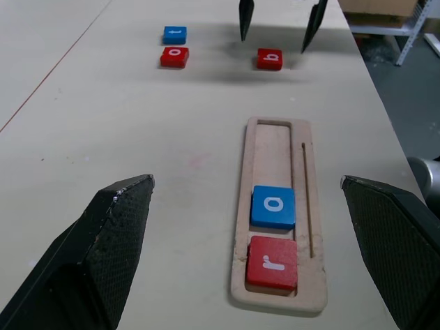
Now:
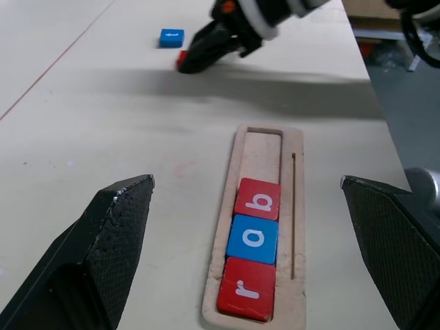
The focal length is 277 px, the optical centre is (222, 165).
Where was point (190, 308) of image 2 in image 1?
[218, 287]
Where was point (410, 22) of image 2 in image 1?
moved
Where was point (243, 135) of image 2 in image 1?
[253, 128]
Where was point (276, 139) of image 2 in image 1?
[285, 131]
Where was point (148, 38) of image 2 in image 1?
[152, 35]
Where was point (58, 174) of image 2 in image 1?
[77, 168]
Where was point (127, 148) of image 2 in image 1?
[142, 142]
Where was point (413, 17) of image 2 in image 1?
moved
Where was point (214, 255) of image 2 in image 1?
[237, 239]
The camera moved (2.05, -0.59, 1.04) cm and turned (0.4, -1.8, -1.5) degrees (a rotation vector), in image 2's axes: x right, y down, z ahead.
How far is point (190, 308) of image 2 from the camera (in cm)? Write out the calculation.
Same point in image 1: (218, 287)
Lens distortion: small
Corrected for the turn = (218, 287) rotated by (-0.4, 1.8, 1.5) degrees = (223, 289)
Disparity in x = 223 - 190 = 33 px
Pixels from centre = 223 - 222 = 1 px
Depth = (focal length * move right - pixels from centre * move ahead) / disparity = (277 * 2.05 - 1 * 1.04) / 33 = (567.85 - 1.04) / 33 = 566.81 / 33 = 17.2 cm
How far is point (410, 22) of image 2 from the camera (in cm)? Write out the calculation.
Same point in image 1: it moved, so can't triangulate
Estimated depth ≈ 25.7 cm
